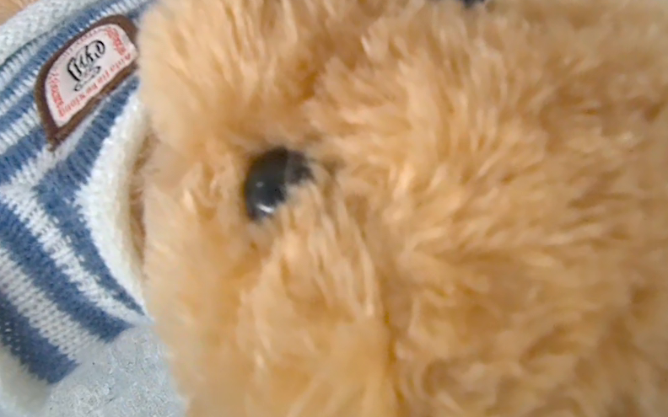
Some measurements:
[request] Depth of the point at x=316, y=139 from the viewer in inches?
[reply] 3.0 in.
[request] Quick one: depth of the point at x=295, y=88 in inches?
[reply] 3.0 in.
[request] Estimate the camera's range to the point at x=616, y=38. Answer in inches.
[reply] 2.8 in.
[request] What's the distance from my viewpoint to the point at x=212, y=84 in inches?
[reply] 3.2 in.
[request] Find the depth of the point at x=401, y=382. Answer in inches.
[reply] 2.5 in.
[request] Where along the depth axis is the point at x=206, y=35, counting from the camera in inches?
[reply] 3.2 in.
[request] What depth does the camera see the point at x=603, y=92 at in inches?
[reply] 2.7 in.
